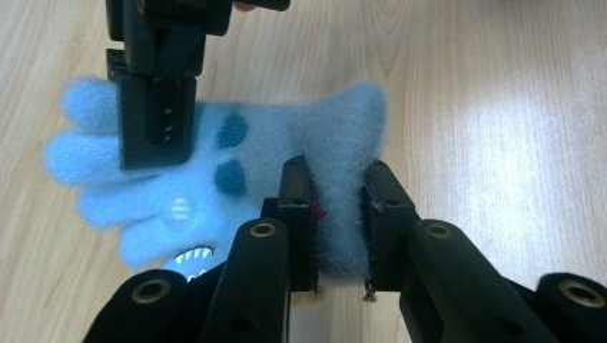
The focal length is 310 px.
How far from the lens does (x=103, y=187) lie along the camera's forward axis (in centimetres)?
11.0

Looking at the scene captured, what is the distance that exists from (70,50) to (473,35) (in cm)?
34.0

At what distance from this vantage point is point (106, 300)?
0.666 feet

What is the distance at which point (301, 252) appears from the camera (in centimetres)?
7.4

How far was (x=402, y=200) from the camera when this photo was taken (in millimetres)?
75

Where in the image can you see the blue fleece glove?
(216, 187)

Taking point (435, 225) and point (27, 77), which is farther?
point (27, 77)

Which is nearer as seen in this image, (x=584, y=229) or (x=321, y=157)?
(x=321, y=157)

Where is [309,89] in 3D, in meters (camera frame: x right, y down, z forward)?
(0.004, -0.056, 0.211)

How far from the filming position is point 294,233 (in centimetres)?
7.4

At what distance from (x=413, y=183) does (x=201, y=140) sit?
4.82 inches

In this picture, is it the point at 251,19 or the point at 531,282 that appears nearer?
the point at 531,282

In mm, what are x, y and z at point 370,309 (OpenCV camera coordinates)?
(35, 73, 163)

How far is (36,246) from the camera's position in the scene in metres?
0.231

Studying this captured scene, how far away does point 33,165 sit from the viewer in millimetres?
258

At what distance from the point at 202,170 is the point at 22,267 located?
0.742 feet

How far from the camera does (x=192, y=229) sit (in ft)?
0.340

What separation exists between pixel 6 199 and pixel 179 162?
25.4cm
